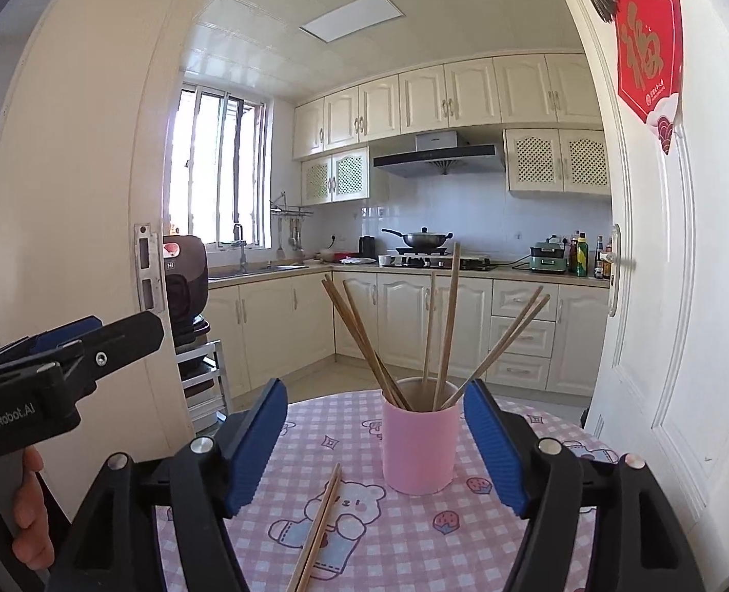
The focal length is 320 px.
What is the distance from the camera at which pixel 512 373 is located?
176.3 centimetres

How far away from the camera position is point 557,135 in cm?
157.3

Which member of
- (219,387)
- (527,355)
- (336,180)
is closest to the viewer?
(219,387)

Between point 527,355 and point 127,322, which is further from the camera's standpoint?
point 527,355

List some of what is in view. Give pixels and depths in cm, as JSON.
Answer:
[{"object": "pink cup", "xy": [419, 450], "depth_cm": 27.3}]

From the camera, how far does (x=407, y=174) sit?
2376mm

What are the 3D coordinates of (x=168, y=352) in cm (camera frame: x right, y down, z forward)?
(-29.9, 8.4, 41.0)

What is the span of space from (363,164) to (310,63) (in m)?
0.949

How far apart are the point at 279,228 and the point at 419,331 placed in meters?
1.499

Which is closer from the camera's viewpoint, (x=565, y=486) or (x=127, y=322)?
(x=565, y=486)

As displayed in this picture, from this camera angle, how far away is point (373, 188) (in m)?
2.471

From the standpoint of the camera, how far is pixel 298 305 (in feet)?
6.996

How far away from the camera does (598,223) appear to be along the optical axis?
5.632ft

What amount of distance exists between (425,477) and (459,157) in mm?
1976

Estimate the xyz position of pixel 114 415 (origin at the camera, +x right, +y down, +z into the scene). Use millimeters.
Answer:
(-346, 161, 311)

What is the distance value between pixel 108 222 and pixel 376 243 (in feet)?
8.243

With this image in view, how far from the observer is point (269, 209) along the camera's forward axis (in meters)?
2.533

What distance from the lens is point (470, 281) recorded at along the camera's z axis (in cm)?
184.3
